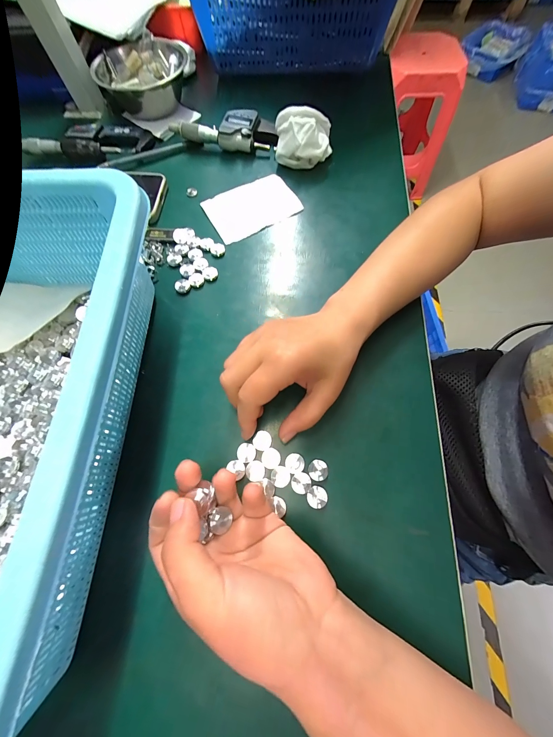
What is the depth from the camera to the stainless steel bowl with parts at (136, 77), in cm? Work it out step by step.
Opposite edges: (90, 70), (195, 70)
Actual size across the view ~ 15.1 cm
Apparent size = 195 - 90 = 105 px
Focal length ~ 270 px
Depth = focal length * actual size / apparent size = 270 * 15.1 / 105 = 38.8 cm
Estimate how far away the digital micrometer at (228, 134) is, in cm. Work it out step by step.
Opposite edges: (170, 130), (275, 130)
Actual size across the view ~ 13.8 cm
Apparent size = 275 - 170 = 105 px
Depth = focal length * actual size / apparent size = 270 * 13.8 / 105 = 35.5 cm
